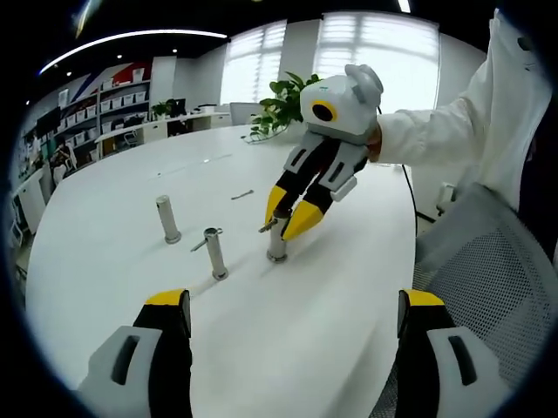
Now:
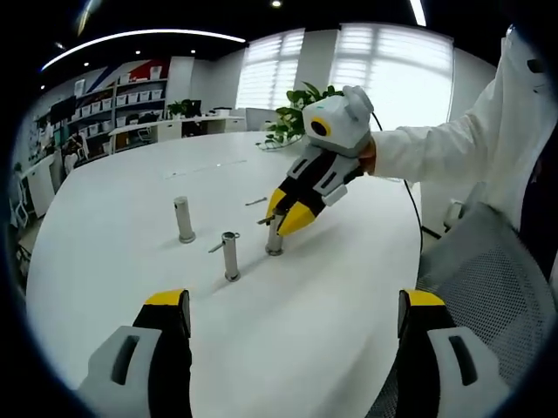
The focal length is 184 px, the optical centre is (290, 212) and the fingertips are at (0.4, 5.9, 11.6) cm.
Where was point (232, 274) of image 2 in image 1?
[219, 273]
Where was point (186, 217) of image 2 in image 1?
[169, 216]
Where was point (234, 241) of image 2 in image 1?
[216, 237]
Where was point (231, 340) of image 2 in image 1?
[224, 342]
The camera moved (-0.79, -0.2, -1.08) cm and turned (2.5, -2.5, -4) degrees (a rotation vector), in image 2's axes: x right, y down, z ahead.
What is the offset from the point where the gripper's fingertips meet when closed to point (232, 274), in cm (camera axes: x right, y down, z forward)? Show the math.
Match in image 1: (219, 273)
Lens distortion: small
Corrected for the turn = (219, 273) rotated by (-2.5, 2.5, 4) degrees = (223, 276)
Disparity in x = 223 − 232 = -9 px, too small to triangulate
Depth by eye ≈ 19.7 cm
Right of the camera ≈ -6.7 cm
Down from the camera ≈ 7.2 cm
From the fingertips = (right, down, depth) − fingertips = (-6.7, 7.2, 19.7) − (0.4, 5.9, 11.6) = (-7.1, 1.3, 8.1) cm
If I closed now, would that point be between the fingertips? no
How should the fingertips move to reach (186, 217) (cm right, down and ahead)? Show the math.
Match in image 1: (169, 216)
Lens distortion: too large to triangulate
Depth by eye ≈ 22.2 cm
Right of the camera ≈ -14.1 cm
Down from the camera ≈ 0.7 cm
From the fingertips = (right, down, depth) − fingertips = (-14.1, 0.7, 22.2) − (0.4, 5.9, 11.6) = (-14.5, -5.2, 10.6) cm
If I closed now, would that point be between the fingertips? no
